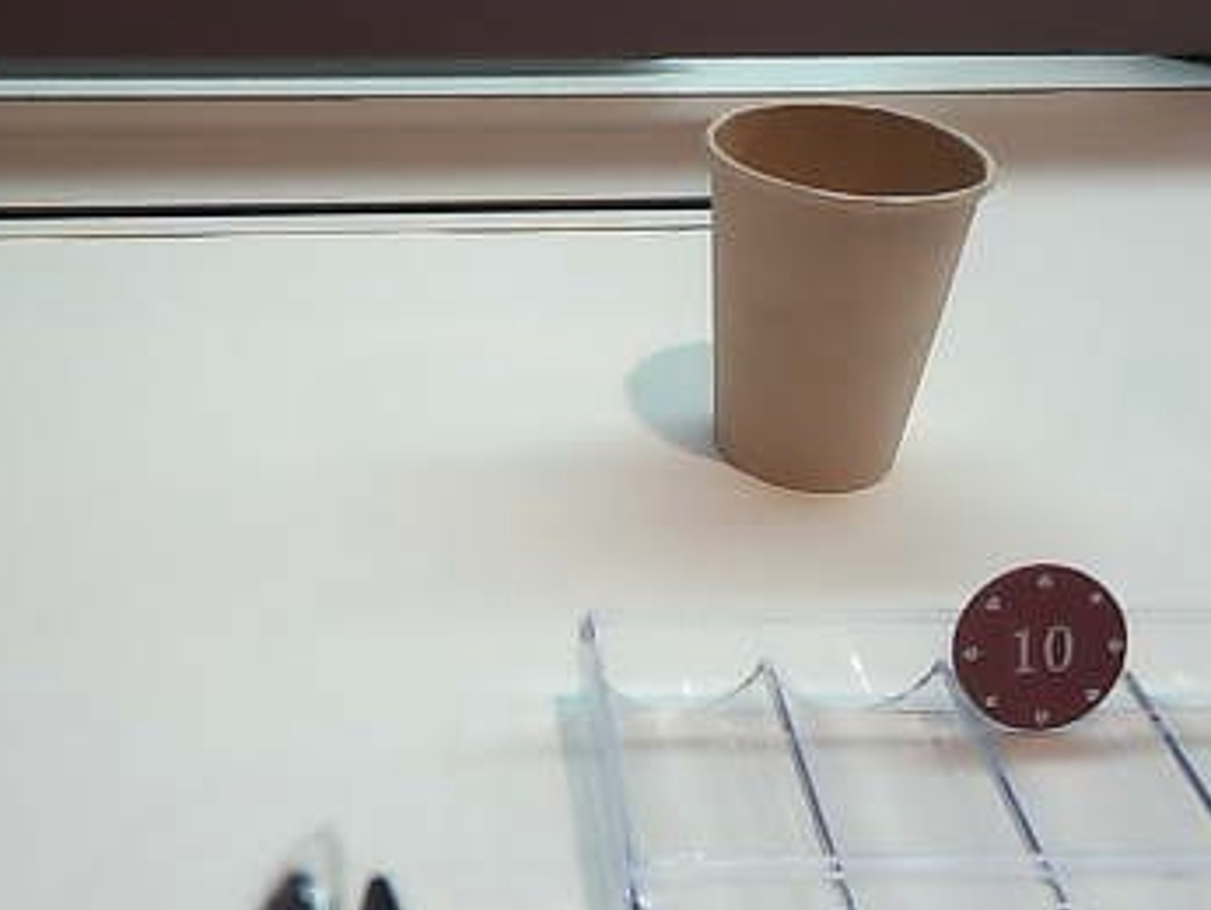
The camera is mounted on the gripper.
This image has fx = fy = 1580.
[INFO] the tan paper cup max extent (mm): 108
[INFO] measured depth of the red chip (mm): 346
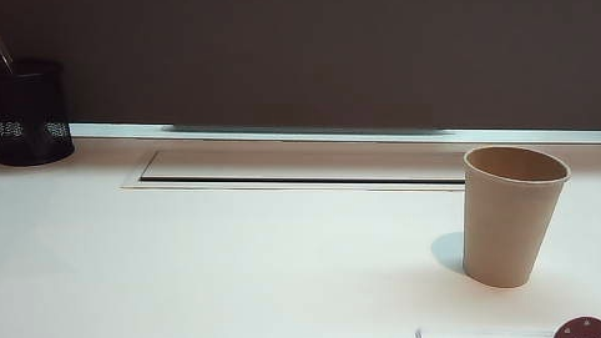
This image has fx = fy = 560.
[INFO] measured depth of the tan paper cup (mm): 393
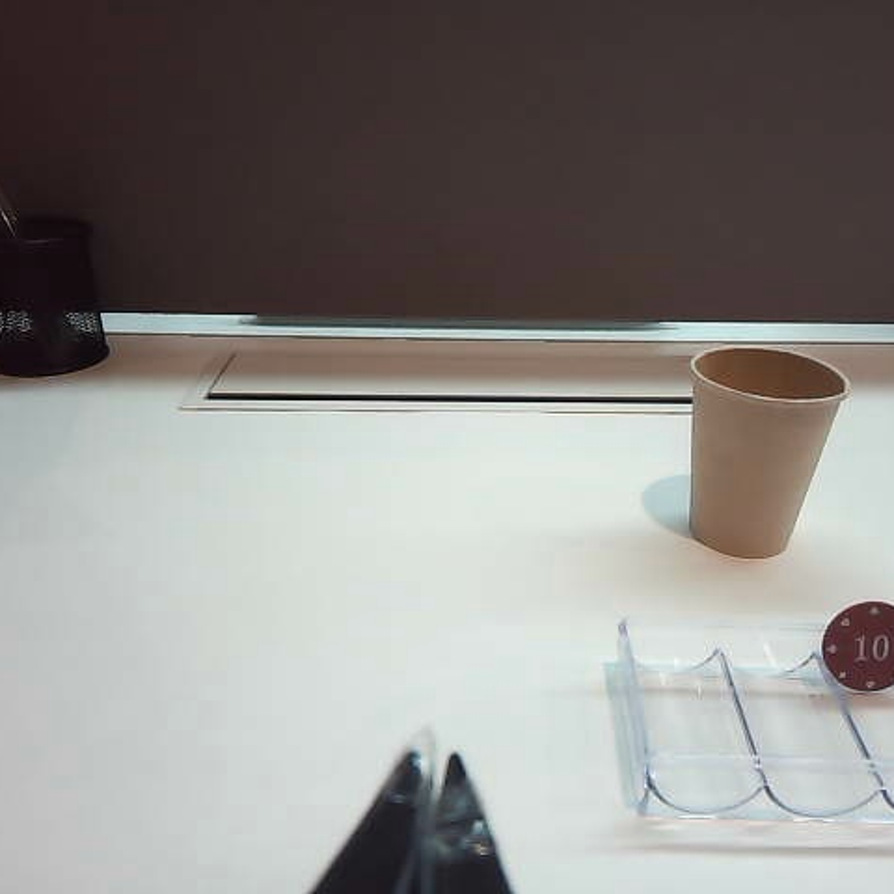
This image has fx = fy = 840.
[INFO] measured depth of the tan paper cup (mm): 393
